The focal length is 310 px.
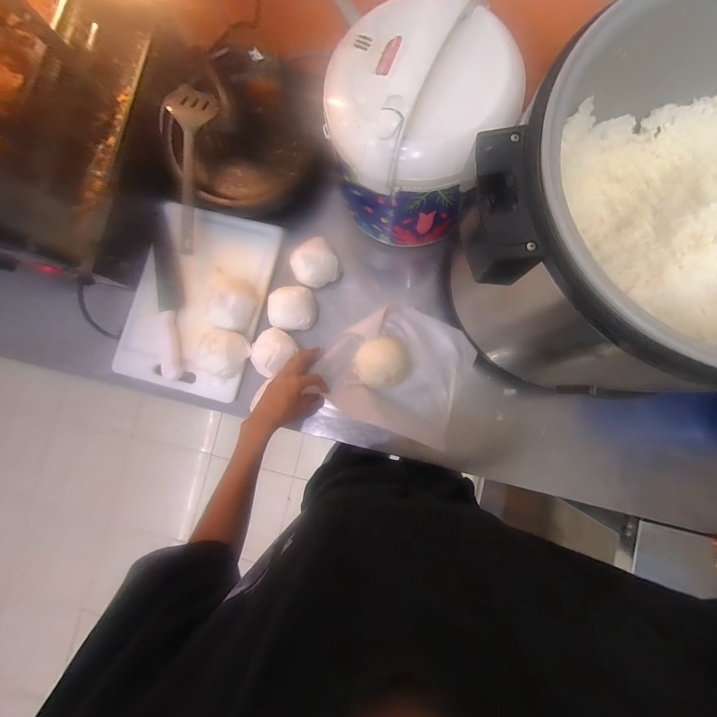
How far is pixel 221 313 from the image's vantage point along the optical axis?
0.526m

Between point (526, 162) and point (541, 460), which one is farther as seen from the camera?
point (541, 460)

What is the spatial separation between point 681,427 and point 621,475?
13.4cm

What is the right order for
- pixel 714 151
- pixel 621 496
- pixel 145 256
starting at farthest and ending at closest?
pixel 145 256 > pixel 621 496 > pixel 714 151

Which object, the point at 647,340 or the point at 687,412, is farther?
the point at 687,412

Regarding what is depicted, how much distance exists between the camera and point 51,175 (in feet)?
1.456

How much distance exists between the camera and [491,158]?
0.271 metres

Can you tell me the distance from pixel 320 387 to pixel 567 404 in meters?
0.431

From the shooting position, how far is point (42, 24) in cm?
37.5

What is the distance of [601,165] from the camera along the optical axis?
16.39 inches

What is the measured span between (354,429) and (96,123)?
0.622 meters

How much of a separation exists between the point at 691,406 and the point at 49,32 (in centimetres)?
108.7

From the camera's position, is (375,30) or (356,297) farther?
(356,297)

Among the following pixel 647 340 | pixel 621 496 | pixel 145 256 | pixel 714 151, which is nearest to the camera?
pixel 647 340

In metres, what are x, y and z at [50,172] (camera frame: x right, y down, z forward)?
(-0.444, -0.267, 0.442)

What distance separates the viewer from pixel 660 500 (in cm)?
52.4

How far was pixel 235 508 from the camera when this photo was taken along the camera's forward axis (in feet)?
1.313

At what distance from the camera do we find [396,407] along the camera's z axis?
1.813ft

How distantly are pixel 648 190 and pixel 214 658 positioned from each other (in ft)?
2.151

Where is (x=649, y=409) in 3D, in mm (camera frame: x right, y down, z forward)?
(509, 90, 537)

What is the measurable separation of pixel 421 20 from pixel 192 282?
52.1 cm

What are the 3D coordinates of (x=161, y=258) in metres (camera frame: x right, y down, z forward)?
(-0.379, -0.192, 0.589)

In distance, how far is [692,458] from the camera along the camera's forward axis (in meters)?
0.528
